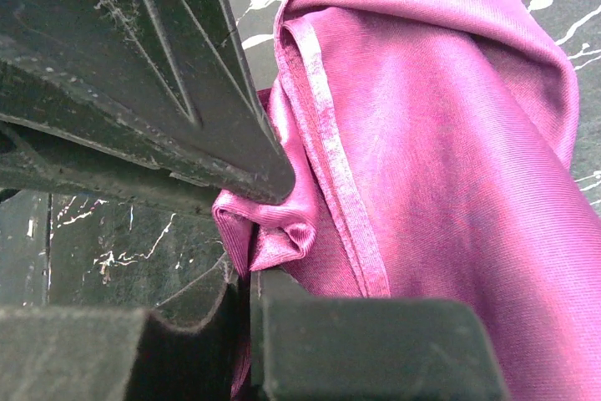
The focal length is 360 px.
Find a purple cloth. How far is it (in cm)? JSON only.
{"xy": [422, 108], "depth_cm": 12.7}
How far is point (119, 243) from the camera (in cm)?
20.3
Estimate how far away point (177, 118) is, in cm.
8.2
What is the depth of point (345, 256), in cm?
12.9
